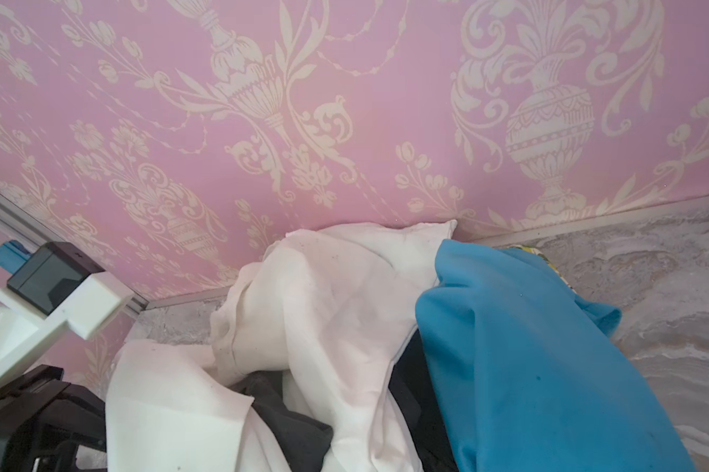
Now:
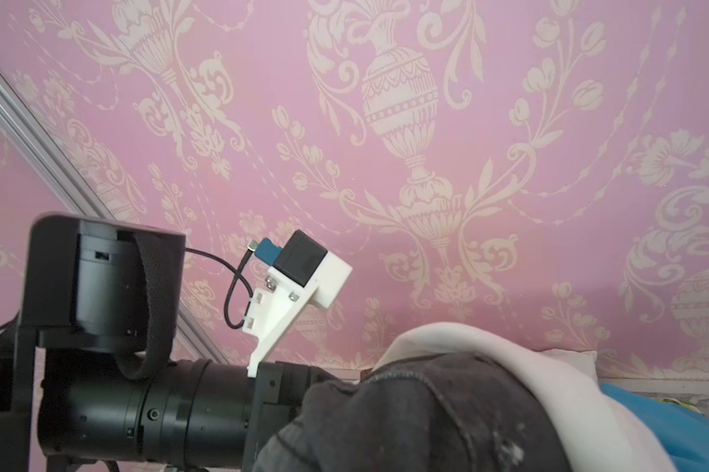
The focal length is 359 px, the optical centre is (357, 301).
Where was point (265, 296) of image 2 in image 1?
moved
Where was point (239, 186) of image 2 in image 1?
[53, 91]
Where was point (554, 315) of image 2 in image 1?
[407, 182]
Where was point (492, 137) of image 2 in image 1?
out of view
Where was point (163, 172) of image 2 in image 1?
out of view
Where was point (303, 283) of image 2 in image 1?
moved
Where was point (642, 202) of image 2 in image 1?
[445, 27]
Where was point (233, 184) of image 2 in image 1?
[45, 90]
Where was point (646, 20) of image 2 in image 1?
out of view
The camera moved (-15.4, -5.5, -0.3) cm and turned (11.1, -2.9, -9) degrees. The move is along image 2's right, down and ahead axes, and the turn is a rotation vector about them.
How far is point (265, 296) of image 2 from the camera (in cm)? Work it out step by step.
Match in image 1: it moved, so can't triangulate
Depth ≈ 23.7 cm
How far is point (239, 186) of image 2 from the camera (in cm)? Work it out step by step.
Match in image 1: (53, 91)
Lens distortion: small, but non-square pixels can throw off triangulation
Depth ≈ 51.7 cm
